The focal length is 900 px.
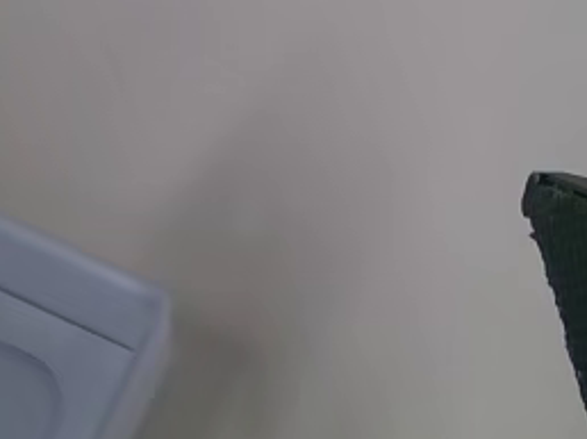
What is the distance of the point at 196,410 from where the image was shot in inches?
6.06

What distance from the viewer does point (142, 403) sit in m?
0.15

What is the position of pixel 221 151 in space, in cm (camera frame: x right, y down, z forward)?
(-1.5, -1.4, 18.7)

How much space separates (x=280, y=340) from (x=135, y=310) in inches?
1.04

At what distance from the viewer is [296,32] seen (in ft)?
0.68

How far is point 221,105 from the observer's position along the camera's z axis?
0.19 metres

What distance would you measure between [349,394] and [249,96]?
0.07 metres

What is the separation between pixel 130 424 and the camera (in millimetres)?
150

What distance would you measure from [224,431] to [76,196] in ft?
0.18

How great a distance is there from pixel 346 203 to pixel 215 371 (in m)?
0.04

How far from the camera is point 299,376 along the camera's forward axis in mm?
160

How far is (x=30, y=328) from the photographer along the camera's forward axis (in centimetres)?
15.5

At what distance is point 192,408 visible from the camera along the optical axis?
15.4 centimetres

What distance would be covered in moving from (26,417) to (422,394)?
66mm

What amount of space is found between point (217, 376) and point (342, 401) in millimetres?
21

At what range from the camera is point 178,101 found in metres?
0.19

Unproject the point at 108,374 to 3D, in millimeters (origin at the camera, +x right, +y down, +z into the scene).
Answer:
(-32, 27, 154)

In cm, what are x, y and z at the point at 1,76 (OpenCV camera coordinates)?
(-6.6, -3.2, 19.4)
